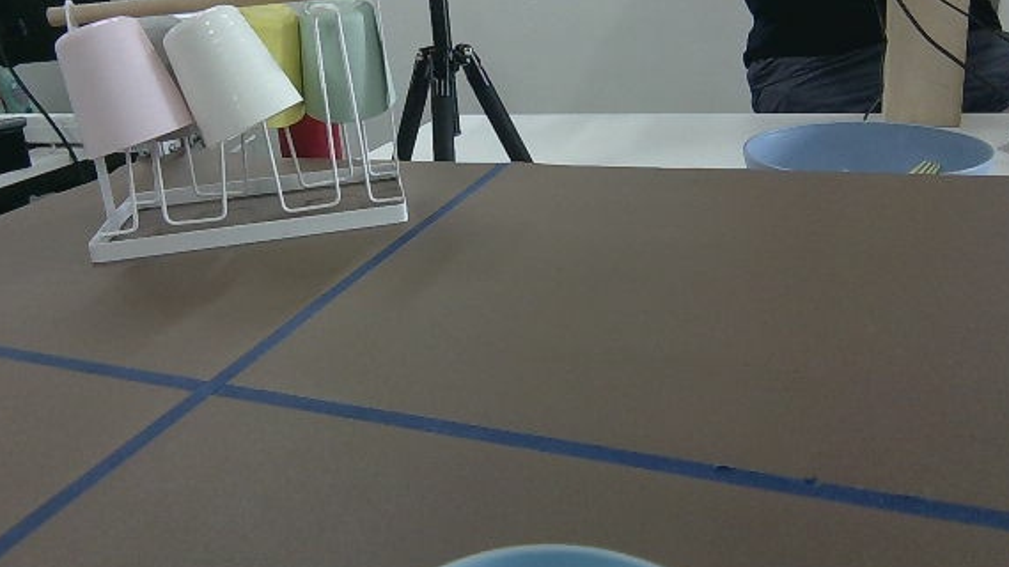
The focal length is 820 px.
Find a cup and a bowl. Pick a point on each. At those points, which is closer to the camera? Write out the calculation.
Cup: at (125, 98), depth ≈ 54.9 cm
Bowl: at (853, 146), depth ≈ 78.7 cm
Depths: 54.9 < 78.7
Answer: cup
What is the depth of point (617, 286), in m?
0.469
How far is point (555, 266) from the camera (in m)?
0.502
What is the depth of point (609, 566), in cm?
19.9
